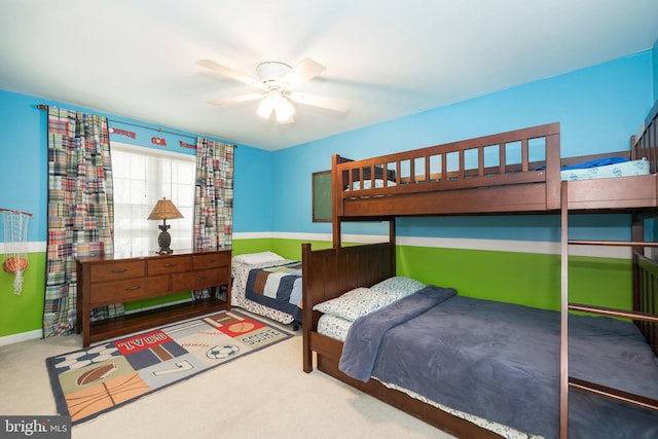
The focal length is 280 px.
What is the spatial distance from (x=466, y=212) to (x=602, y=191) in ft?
2.12

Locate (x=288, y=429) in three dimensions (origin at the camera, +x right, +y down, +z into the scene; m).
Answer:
(-0.24, 1.26, 1.70)

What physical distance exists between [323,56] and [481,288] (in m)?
2.56

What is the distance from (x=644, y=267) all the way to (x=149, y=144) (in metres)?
4.90

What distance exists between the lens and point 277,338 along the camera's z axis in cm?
295

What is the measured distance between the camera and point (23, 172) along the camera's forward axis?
2.84 meters

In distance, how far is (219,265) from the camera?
144 inches

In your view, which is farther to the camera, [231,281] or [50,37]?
[231,281]

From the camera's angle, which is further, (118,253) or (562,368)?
(118,253)

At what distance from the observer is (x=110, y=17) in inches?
69.7

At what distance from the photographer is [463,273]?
2914mm

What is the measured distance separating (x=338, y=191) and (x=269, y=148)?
2.72 m

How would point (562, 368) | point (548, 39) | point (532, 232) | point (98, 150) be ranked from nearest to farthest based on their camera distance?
point (562, 368), point (548, 39), point (532, 232), point (98, 150)

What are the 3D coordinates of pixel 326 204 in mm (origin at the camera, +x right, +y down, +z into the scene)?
(-38, -226, 4152)

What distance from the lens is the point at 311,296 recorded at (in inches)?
90.7

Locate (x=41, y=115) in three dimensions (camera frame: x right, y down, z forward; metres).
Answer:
(-2.97, -1.07, 2.94)

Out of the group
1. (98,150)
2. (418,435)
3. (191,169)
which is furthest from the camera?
(191,169)

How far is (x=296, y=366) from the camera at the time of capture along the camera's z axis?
7.93 feet

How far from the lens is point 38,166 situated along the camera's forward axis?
291 cm

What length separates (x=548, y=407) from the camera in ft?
4.23

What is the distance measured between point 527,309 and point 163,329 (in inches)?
142

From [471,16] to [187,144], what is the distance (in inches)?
142

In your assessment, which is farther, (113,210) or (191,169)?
(191,169)
